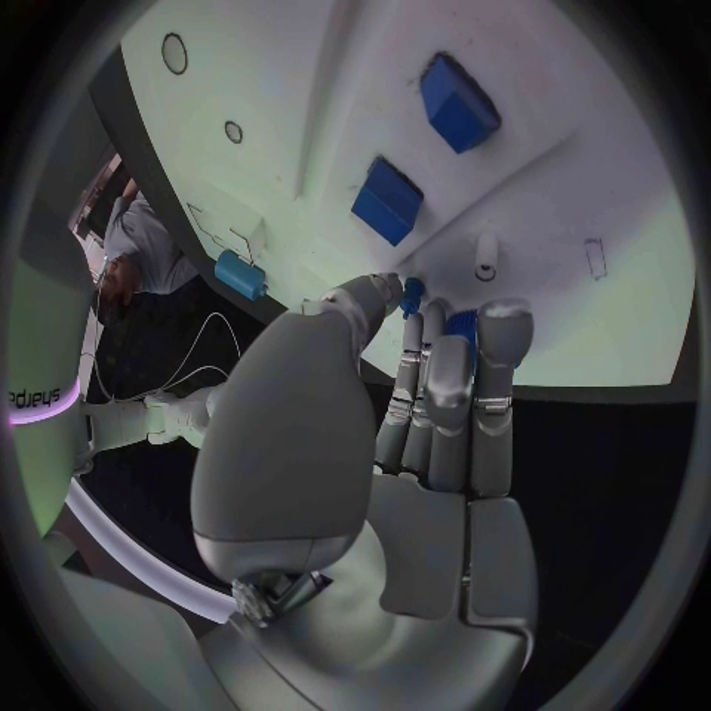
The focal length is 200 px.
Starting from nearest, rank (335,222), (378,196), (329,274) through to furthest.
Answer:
(378,196) → (335,222) → (329,274)

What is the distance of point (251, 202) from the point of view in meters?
0.117

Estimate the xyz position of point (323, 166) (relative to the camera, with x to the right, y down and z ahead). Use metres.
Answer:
(-0.017, -0.072, 0.078)

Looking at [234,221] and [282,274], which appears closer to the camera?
[234,221]

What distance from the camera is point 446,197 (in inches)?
2.44

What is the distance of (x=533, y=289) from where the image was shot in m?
0.079

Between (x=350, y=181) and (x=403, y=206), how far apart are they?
3.0 centimetres

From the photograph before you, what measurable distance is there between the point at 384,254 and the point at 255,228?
10.1 centimetres

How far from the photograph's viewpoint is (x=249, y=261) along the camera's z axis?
17.3cm

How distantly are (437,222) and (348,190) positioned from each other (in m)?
0.041

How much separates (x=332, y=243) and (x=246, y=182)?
0.220ft

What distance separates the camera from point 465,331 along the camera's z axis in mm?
117

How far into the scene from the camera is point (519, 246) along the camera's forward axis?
6.7cm

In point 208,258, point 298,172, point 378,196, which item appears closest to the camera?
point 378,196

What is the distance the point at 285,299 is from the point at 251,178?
18.1cm

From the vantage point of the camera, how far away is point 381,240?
0.101 metres

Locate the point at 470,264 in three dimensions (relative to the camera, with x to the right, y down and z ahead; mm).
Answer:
(59, -39, 92)

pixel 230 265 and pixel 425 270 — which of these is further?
pixel 230 265

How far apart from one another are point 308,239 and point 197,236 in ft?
0.779

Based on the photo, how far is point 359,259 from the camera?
4.98 inches

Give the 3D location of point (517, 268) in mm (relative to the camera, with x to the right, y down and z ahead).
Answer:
(78, -35, 76)

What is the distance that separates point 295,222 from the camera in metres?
0.123
